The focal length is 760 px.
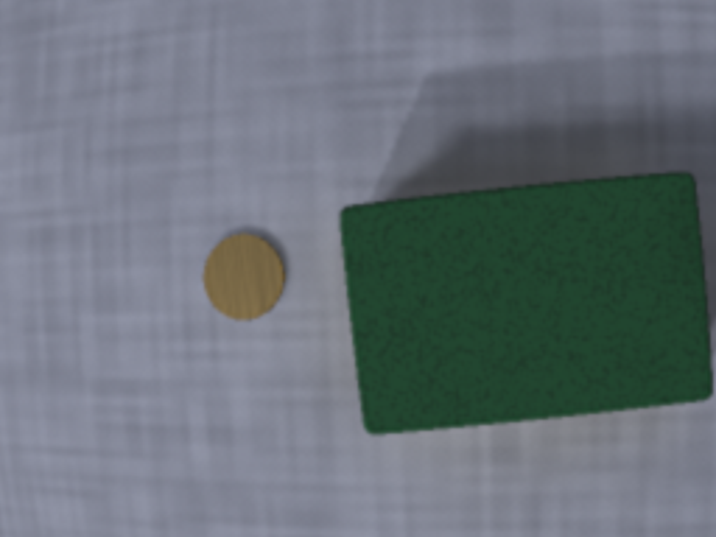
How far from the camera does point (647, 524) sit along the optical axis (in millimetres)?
198

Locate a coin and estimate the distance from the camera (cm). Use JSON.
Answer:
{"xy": [244, 278], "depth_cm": 21.7}

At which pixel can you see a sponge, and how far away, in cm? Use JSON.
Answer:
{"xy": [527, 303], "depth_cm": 17.5}

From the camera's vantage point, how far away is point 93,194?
22.8 centimetres

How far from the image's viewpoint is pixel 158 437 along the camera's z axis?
225 mm

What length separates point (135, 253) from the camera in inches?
8.88
